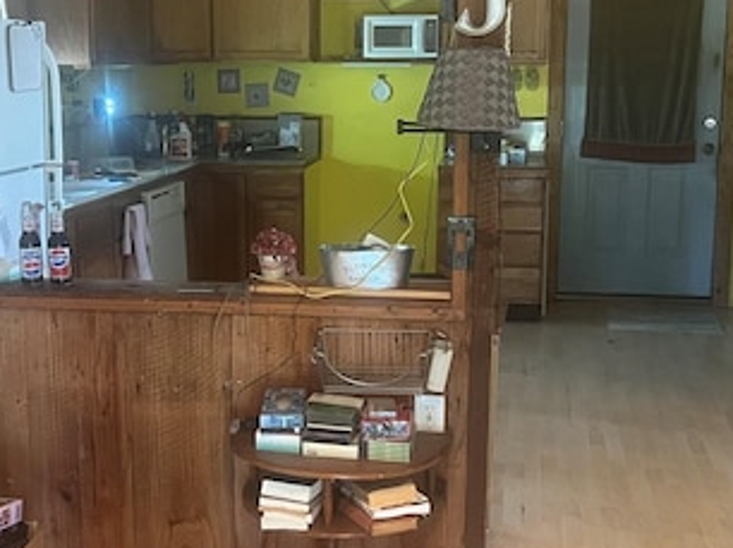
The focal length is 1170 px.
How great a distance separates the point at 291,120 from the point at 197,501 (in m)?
3.72

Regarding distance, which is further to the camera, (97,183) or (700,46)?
(700,46)

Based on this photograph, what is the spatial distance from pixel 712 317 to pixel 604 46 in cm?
159

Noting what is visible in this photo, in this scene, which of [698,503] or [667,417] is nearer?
[698,503]

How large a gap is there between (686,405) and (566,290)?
6.45ft

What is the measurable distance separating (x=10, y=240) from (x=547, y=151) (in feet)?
12.0

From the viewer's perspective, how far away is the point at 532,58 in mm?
6234

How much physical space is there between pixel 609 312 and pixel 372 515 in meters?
3.93

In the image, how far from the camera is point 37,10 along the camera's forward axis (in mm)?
4987

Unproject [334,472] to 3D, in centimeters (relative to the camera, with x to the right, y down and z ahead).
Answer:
(-7, 46, 269)

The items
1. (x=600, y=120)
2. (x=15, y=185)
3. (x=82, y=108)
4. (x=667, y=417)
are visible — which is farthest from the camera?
(x=600, y=120)

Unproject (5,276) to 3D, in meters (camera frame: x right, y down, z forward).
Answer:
(-0.98, 0.01, 3.18)

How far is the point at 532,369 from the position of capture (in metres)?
5.34

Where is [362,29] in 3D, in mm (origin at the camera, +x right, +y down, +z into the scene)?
(-20, -1312, 6289)

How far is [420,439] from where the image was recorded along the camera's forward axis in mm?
2883

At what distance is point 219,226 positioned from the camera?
620cm

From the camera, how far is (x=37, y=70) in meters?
3.69

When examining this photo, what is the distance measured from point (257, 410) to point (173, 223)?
2.66 meters

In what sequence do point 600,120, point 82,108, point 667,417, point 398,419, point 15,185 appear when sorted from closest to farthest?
point 398,419 < point 15,185 < point 667,417 < point 82,108 < point 600,120

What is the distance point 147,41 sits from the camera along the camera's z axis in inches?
232

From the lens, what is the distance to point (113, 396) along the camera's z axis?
305 centimetres

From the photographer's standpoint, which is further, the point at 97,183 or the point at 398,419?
the point at 97,183

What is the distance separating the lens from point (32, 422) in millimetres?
3094
